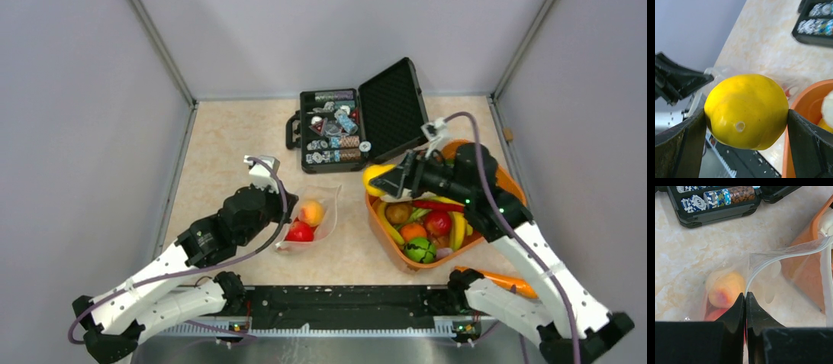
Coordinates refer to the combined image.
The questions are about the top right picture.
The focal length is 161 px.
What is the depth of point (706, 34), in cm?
81.1
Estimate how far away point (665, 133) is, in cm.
9.0
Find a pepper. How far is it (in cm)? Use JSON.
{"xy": [747, 110], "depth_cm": 11.3}
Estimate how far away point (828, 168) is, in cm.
7.0
